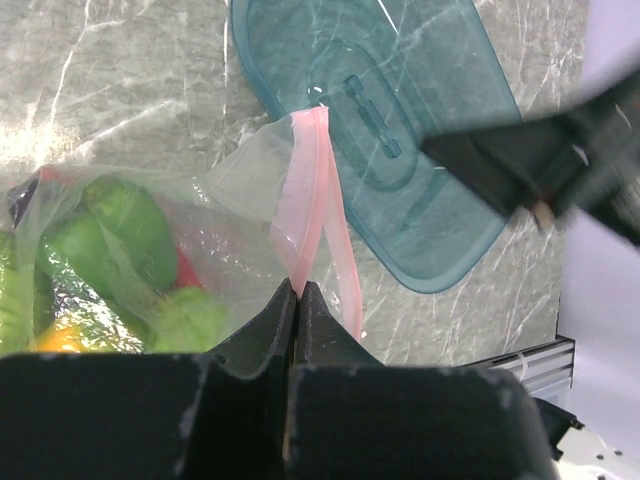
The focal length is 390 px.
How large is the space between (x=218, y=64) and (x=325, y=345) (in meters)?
0.339

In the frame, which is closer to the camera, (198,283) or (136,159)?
(198,283)

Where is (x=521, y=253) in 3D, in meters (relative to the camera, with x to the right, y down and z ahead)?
(0.319, 0.017, 0.612)

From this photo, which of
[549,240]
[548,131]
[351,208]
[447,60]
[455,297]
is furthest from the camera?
[549,240]

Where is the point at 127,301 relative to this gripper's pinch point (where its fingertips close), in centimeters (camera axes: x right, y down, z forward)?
(-10.8, 1.7, 8.3)

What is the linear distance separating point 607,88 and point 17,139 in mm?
380

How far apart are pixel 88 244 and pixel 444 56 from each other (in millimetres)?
458

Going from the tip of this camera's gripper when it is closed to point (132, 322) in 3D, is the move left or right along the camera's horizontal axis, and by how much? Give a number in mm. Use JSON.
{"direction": "left", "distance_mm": 104}

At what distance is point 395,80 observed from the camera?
0.453 meters

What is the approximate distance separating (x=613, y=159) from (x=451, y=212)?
0.315m

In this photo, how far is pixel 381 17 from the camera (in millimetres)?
435

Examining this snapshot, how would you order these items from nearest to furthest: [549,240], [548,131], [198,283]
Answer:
[548,131]
[198,283]
[549,240]

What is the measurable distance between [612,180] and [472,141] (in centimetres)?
7.8

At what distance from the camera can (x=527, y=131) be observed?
8.60 inches

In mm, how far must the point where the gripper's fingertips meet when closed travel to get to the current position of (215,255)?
156

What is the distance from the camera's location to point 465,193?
0.533m

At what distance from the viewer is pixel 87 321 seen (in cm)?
21.1

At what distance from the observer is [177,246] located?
0.275m

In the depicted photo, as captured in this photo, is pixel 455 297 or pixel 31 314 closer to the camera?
pixel 31 314

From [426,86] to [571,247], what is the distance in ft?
1.445

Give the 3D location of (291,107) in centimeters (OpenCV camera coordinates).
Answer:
(-2.7, -13.6, 39.3)

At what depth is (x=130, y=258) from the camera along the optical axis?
0.243 m

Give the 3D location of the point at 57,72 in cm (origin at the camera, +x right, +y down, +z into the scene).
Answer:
(-20.0, -13.0, 29.6)

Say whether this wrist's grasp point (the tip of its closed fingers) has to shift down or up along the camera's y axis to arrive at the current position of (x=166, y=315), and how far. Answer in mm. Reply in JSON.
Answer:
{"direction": "down", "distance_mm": 30}

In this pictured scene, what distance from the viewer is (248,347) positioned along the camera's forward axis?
8.3cm

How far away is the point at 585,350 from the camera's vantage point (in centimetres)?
70.5
